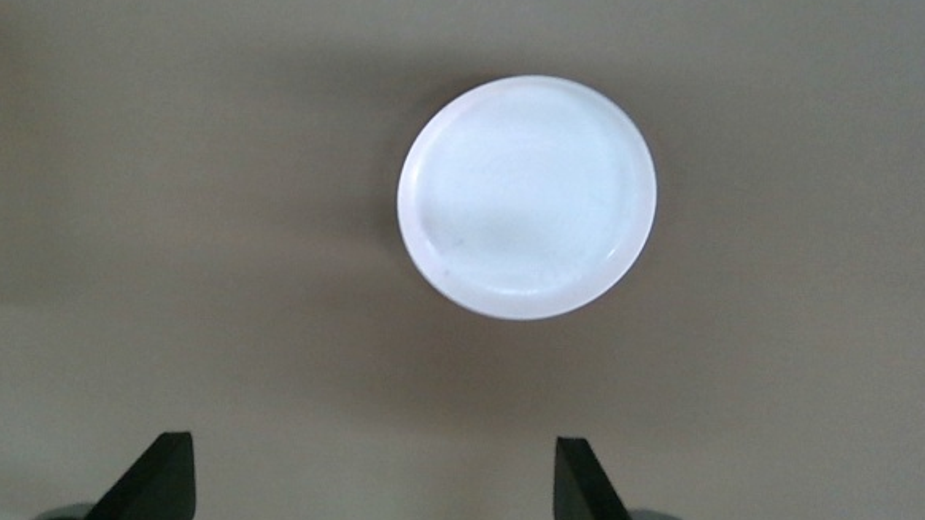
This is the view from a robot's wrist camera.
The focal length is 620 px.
### The white plate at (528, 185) sits on which side of the fingers, left or right?
right

### How far ahead along the tool axis is the white plate from the TCP?
29.3 centimeters

